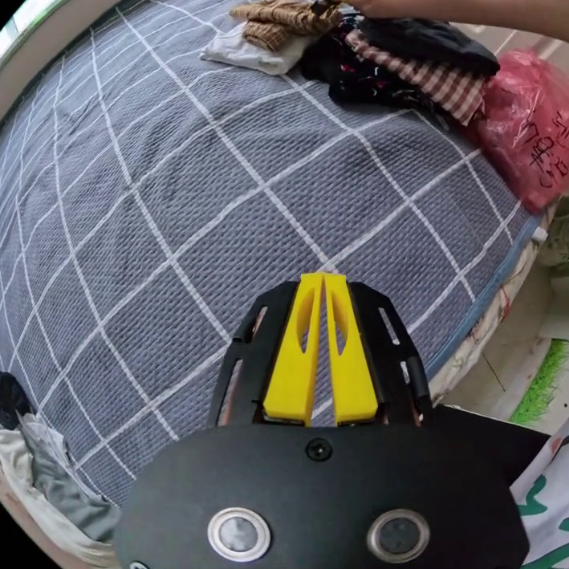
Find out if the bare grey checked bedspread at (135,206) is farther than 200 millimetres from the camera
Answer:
Yes
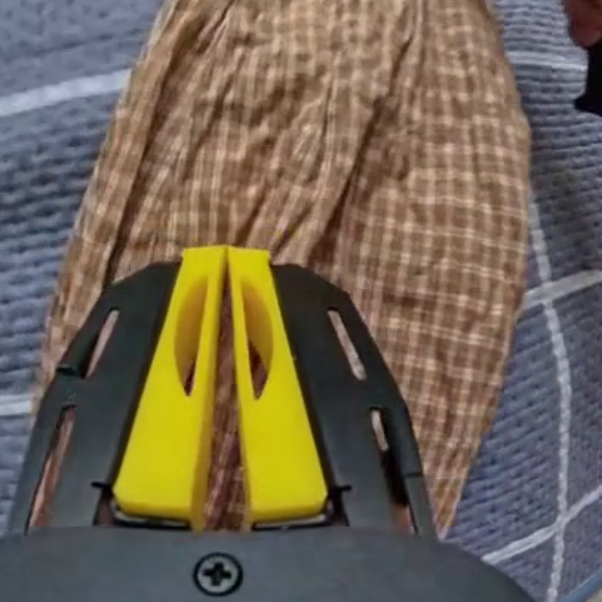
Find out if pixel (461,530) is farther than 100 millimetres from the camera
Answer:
Yes
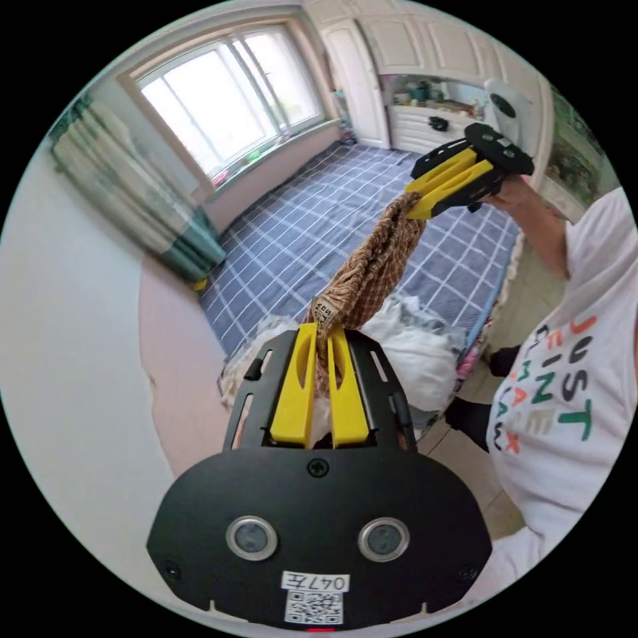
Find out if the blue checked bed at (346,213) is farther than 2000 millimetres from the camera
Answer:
No
